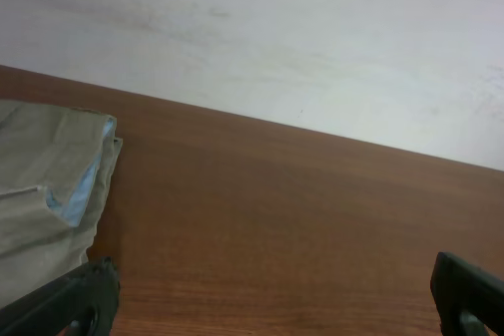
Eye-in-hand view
side-to-side offset of the cloth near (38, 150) from fingertips
(in cm)
Answer:
left by 25.3
How far ahead along the tool axis is the cloth from the TCP? (in cm)
Answer:
23.5
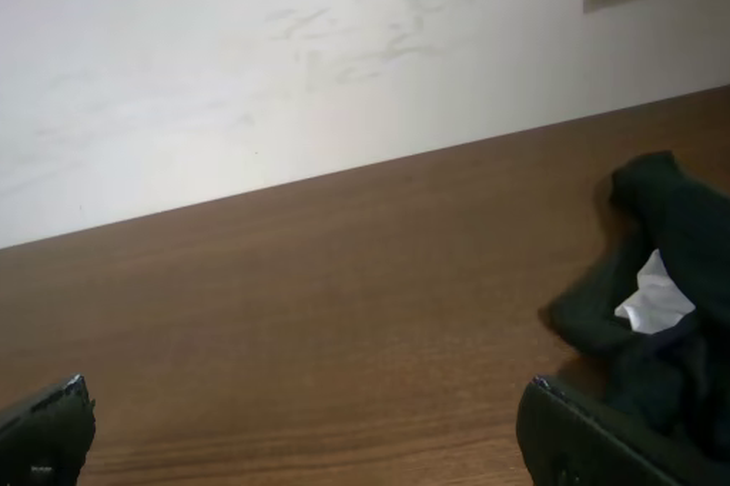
side-to-side offset of the dark cloth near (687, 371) from fingertips
(in cm)
Answer:
right by 20.2
How far ahead along the tool axis is the dark cloth from the TCP? (in cm)
Answer:
11.9
